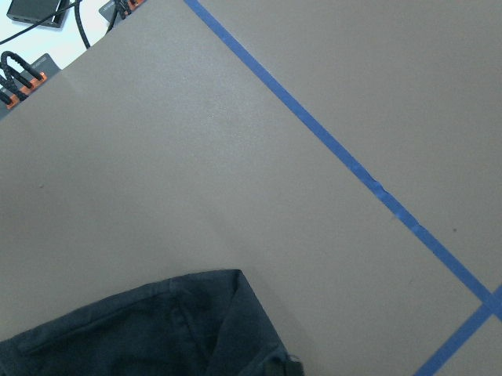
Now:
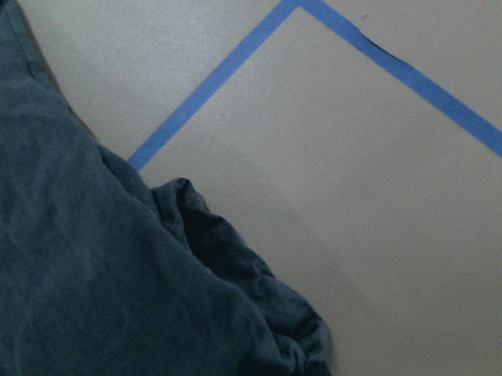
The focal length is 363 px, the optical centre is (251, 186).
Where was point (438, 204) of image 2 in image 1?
out of view
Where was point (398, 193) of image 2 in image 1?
out of view
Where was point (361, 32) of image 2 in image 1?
out of view
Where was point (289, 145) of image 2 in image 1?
out of view
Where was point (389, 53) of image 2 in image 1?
out of view
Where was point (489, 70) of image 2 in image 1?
out of view
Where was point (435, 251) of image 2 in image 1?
out of view
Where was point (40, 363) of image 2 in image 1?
out of view
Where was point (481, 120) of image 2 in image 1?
out of view
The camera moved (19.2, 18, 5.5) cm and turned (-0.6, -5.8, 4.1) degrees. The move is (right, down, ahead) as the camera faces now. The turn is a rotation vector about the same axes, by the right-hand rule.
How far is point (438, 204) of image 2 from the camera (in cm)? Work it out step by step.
Match in image 1: out of view, so can't triangulate
Depth ≈ 17.1 cm
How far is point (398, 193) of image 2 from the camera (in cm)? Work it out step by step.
Match in image 1: out of view, so can't triangulate
Depth ≈ 17.5 cm
